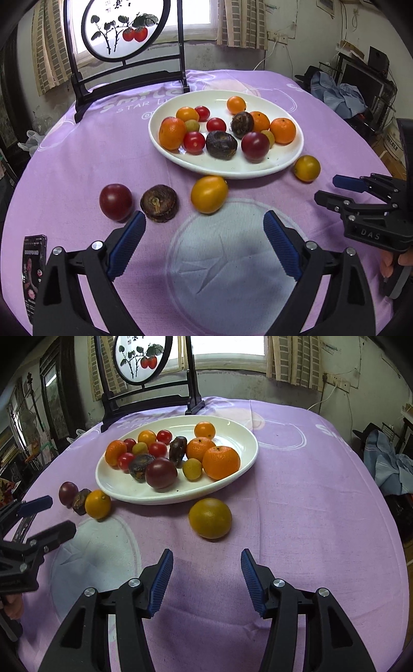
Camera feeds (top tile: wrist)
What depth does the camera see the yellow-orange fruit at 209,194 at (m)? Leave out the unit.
0.151
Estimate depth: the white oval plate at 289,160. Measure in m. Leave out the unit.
0.173
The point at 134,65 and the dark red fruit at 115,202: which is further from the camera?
point at 134,65
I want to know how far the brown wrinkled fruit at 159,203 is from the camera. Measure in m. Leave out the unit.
0.160
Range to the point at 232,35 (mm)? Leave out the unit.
623
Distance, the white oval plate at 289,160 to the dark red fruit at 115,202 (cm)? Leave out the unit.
20.4
